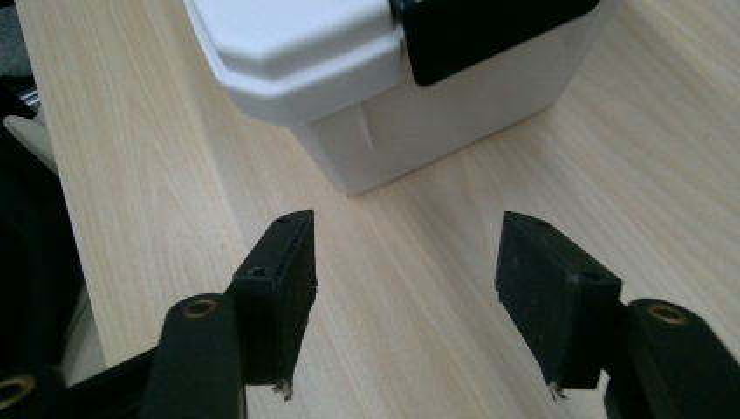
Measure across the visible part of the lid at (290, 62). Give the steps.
True size ≈ 5.9 cm
Edges: (210, 62), (400, 62)
Apparent size = 400 - 210 = 190 px
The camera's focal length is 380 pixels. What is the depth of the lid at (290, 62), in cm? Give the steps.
Depth = focal length * true size / apparent size = 380 * 5.9 / 190 = 11.8 cm
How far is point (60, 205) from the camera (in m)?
0.363
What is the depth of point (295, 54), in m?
0.107
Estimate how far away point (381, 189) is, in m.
0.245
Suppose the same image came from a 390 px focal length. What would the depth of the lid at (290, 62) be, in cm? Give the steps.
Depth = focal length * true size / apparent size = 390 * 5.9 / 190 = 12.1 cm
